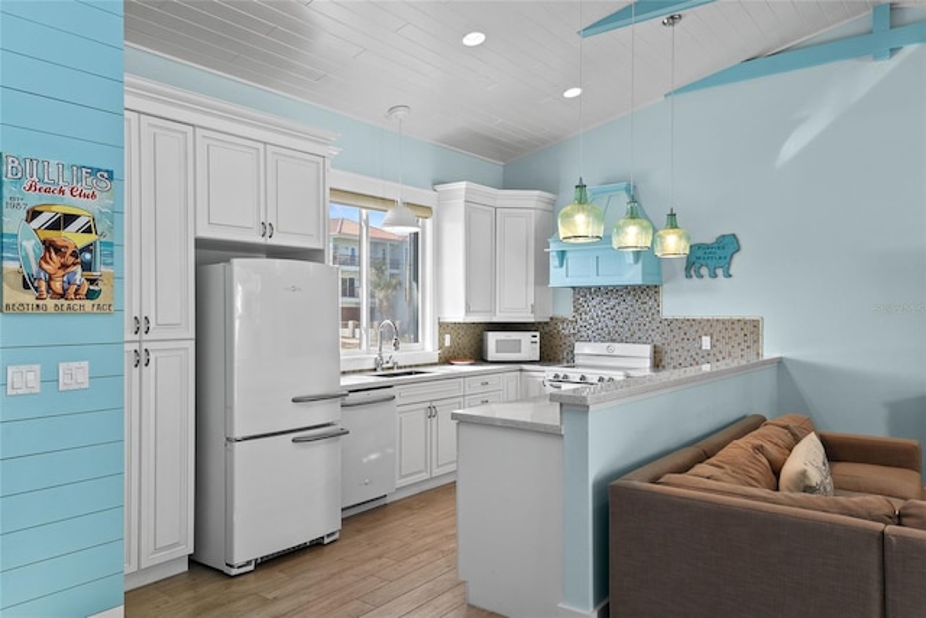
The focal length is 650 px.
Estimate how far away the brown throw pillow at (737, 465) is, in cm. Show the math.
Opposite edges: (686, 472), (776, 487)
Actual size ≈ 39.5 cm
Apparent size = sqrt((776 - 686)^2 + (487 - 472)^2) = 91 px
Depth = focal length * actual size / apparent size = 650 * 39.5 / 91 = 282.1 cm
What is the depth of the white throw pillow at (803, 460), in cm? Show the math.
Opposite edges: (811, 431), (811, 494)
Actual size ≈ 27.3 cm
Apparent size = 494 - 431 = 63 px
Depth = focal length * actual size / apparent size = 650 * 27.3 / 63 = 281.7 cm
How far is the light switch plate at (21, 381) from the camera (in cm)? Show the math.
Opposite edges: (6, 380), (40, 380)
Actual size ≈ 12.2 cm
Apparent size = 40 - 6 = 34 px
Depth = focal length * actual size / apparent size = 650 * 12.2 / 34 = 233.2 cm
